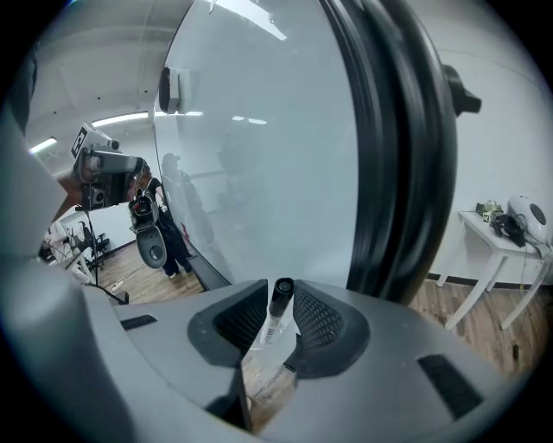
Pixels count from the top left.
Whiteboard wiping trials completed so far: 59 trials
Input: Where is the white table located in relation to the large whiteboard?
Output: The white table is to the right of the whiteboard, against the wall.
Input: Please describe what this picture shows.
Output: A wide-angle view from a gripper shows a marker between its two jaws in front of a large whiteboard, with a person and robotic equipment on the left and a small white table on the right.
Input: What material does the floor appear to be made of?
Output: The floor appears to be made of wood or wood-look planks.
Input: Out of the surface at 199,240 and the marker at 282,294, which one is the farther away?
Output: the surface at 199,240
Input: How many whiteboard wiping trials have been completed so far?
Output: A total of 59 trials have been completed so far.
